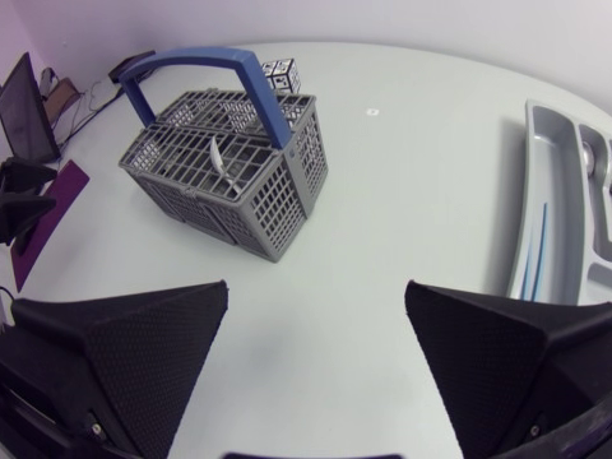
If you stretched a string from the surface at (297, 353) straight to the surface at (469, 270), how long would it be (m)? About 0.196m apart.
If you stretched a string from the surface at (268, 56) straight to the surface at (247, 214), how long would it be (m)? About 0.563m apart.
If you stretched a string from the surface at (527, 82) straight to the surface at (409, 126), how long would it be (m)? About 0.325m apart.
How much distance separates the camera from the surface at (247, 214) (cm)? Its depth is about 24.1cm.
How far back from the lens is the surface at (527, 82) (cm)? Approximately 40.3cm.
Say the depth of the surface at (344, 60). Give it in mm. About 536mm from the camera.
